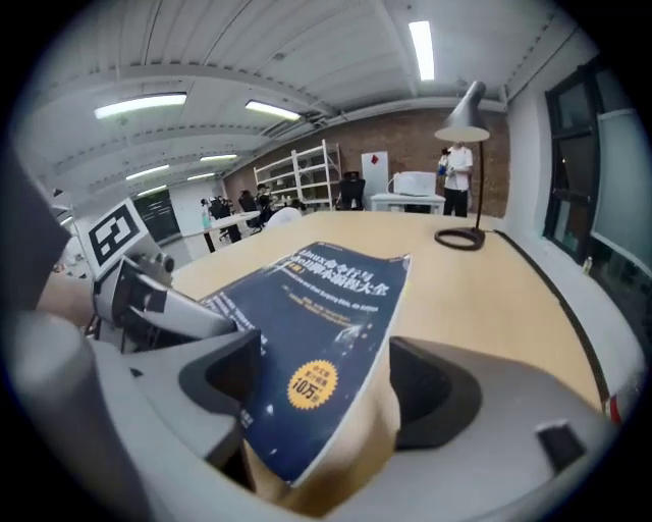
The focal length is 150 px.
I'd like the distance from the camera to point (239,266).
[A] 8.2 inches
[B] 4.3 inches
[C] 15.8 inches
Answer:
[C] 15.8 inches
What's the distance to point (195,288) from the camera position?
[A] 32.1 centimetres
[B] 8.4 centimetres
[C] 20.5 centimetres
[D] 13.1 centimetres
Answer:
[A] 32.1 centimetres
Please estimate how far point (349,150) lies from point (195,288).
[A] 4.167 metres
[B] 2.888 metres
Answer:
[A] 4.167 metres
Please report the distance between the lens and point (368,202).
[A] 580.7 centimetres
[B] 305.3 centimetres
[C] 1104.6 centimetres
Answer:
[B] 305.3 centimetres
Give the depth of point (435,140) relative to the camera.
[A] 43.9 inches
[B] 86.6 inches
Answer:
[B] 86.6 inches
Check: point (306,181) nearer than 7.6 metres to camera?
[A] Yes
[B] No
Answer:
[A] Yes
